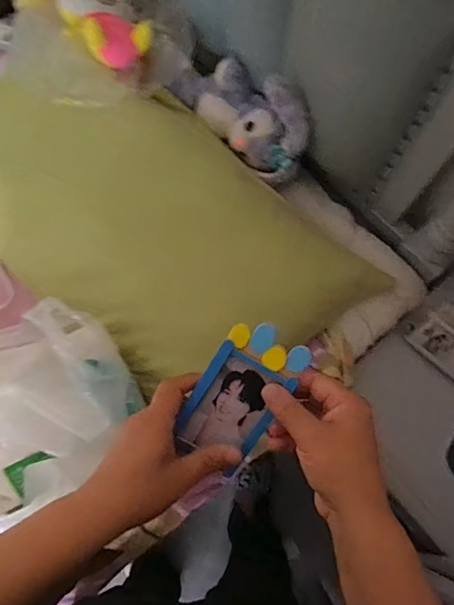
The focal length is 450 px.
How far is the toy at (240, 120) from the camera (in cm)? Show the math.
Edges: (187, 70), (295, 175)
True size ≈ 24.4 cm
Size in the image = √((295 - 187)² + (175 - 70)²) = 151 px
Distance = focal length × true size / size in the image = 450 × 24.4 / 151 = 72.7 cm
